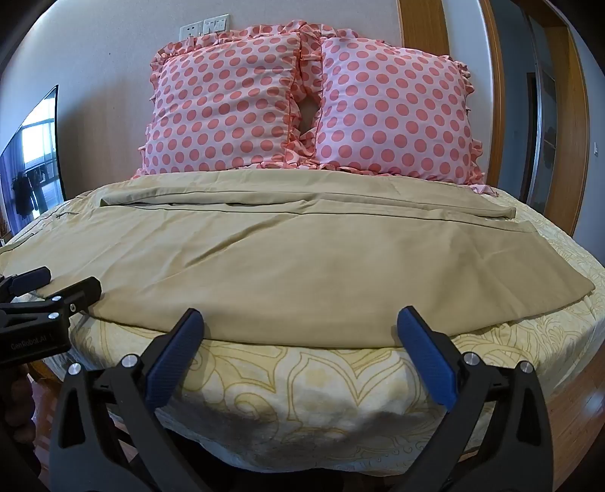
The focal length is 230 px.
Of pixel 486,287 and pixel 230,177, the one farther from the camera is pixel 230,177.
Measured in 3D, the distance from pixel 355,185 to pixel 269,246 is 22.1 cm.
The distance of pixel 230,177 from pixel 371,227 is about 28.3 cm.
The camera sees pixel 269,246 at a depth of 18.0 cm.
Pixel 355,185 has a depth from the camera of 34.7 cm.
